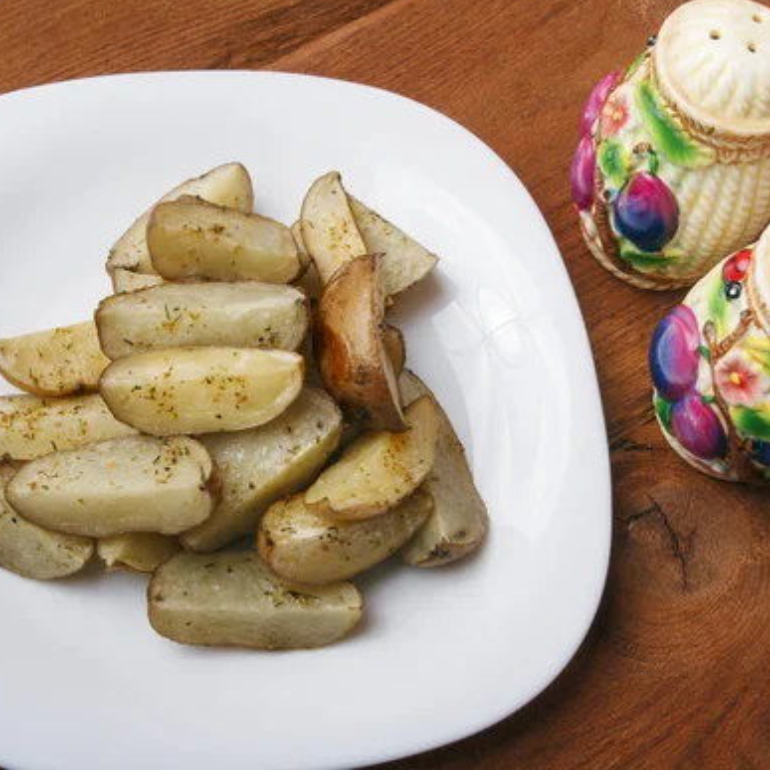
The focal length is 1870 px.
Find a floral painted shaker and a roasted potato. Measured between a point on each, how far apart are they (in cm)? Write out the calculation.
Floral painted shaker: pixel (693, 142), depth ≈ 56.2 cm
Roasted potato: pixel (245, 603), depth ≈ 53.4 cm
Gap in the image plane ≈ 18.9 cm
Depth gap = 56.2 - 53.4 = 2.8 cm
Straight-line distance = sqrt(gap in the image plane^2 + depth gap^2) = sqrt(18.9^2 + 2.8^2) = 19.1 cm
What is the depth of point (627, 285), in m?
0.639
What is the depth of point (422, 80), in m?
0.678
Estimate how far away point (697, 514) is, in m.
0.606
